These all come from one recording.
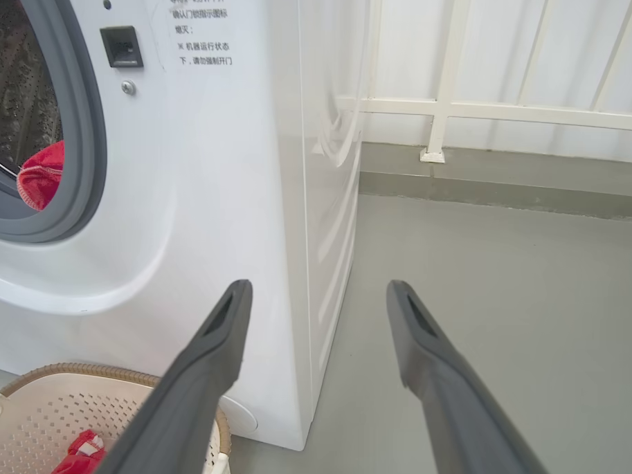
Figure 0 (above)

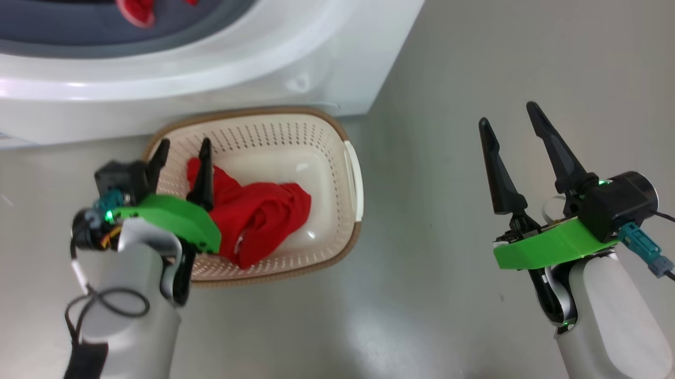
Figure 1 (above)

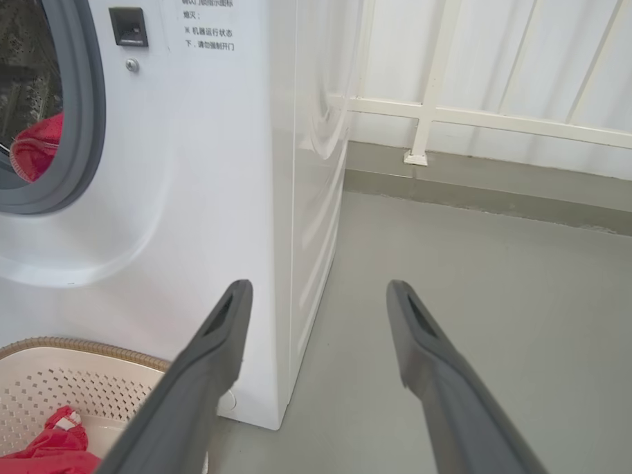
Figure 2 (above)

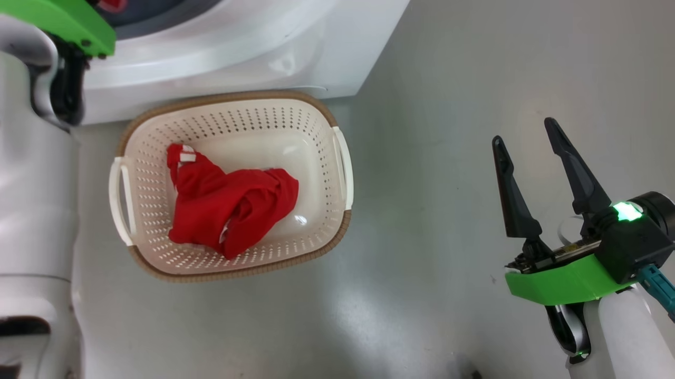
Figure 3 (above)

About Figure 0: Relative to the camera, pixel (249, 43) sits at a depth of 166 mm.
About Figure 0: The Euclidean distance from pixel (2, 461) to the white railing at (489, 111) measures 1202 mm.
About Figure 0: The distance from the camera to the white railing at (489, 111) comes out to 968 mm.
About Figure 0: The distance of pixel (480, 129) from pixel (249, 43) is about 1111 mm.
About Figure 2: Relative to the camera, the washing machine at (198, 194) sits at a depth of 245 mm.
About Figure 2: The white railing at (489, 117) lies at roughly 1001 mm from the camera.
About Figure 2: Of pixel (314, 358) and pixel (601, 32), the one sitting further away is pixel (601, 32).
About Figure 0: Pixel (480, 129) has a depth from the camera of 1101 mm.
